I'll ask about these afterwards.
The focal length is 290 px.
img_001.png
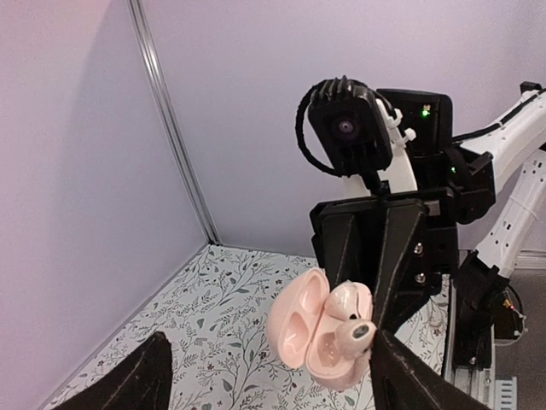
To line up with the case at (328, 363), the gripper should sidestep right.
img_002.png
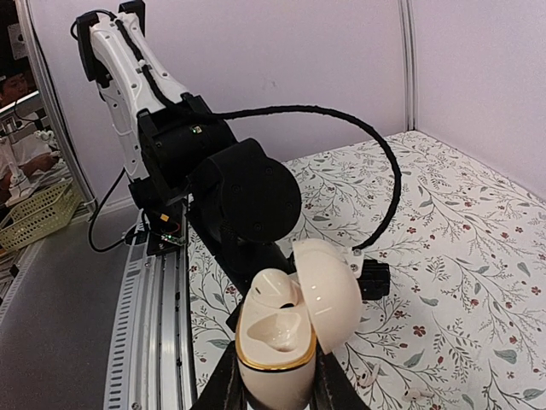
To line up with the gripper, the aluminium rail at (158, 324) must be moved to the right in this image.
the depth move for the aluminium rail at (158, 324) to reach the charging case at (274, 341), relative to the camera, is closer
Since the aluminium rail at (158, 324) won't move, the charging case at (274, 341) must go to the left in the image to meet it.
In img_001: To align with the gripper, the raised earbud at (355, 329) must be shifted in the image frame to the left.
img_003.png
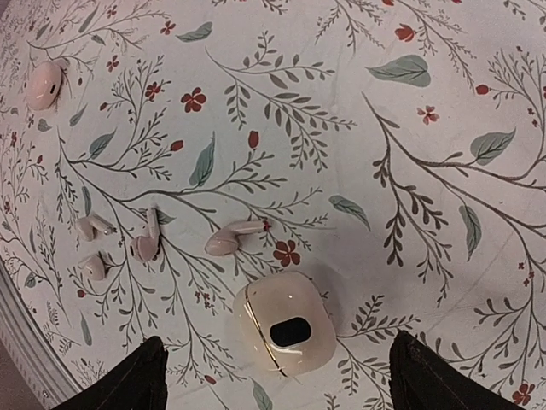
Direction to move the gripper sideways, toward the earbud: left.
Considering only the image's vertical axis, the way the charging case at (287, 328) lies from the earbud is down.
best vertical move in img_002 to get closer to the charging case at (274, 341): up
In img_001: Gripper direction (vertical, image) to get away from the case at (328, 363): up.
